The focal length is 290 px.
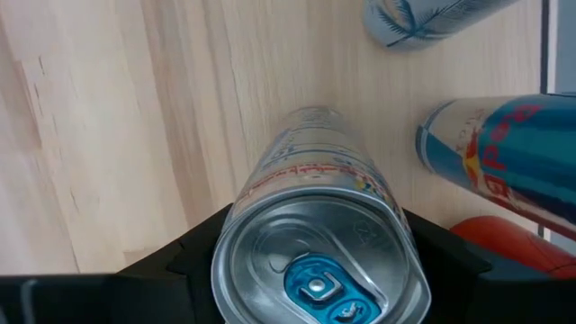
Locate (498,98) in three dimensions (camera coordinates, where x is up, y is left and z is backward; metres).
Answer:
(0.032, -0.103, -0.140)

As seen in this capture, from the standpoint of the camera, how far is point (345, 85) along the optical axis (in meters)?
0.190

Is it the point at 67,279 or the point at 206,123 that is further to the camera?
the point at 206,123

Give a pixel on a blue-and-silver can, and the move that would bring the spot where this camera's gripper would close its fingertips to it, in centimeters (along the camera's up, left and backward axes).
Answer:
[504,154], offset (2.2, -7.5, -0.4)

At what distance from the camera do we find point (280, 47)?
7.38 inches

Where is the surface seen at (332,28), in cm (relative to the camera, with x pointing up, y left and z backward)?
(8.6, -2.9, -18.4)

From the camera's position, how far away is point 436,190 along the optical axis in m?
0.200

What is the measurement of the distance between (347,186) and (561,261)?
0.148 m

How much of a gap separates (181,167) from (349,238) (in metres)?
0.209

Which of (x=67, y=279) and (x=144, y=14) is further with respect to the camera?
(x=144, y=14)

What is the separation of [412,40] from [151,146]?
0.211m

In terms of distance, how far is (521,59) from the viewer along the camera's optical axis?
0.184 meters

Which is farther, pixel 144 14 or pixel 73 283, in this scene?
pixel 144 14

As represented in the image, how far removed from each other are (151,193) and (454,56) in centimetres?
25.5

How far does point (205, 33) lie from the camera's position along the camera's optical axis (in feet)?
0.751

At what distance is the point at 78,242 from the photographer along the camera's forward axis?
0.268 metres

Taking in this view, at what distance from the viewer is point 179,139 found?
0.807ft

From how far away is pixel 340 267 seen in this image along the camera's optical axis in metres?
0.071
